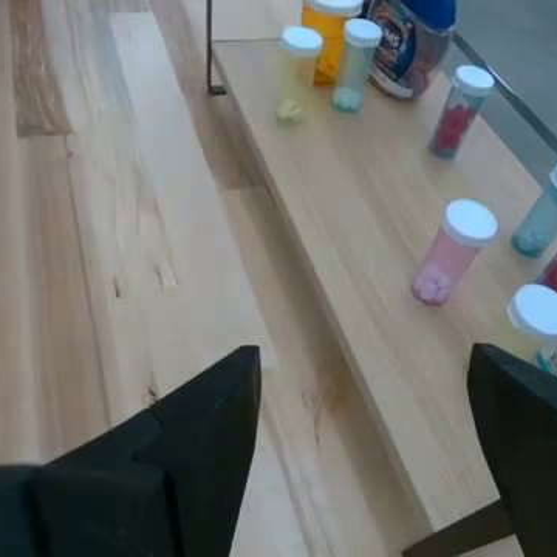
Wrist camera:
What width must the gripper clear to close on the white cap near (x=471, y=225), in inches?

1.0 in

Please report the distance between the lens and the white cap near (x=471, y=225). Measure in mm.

245 mm

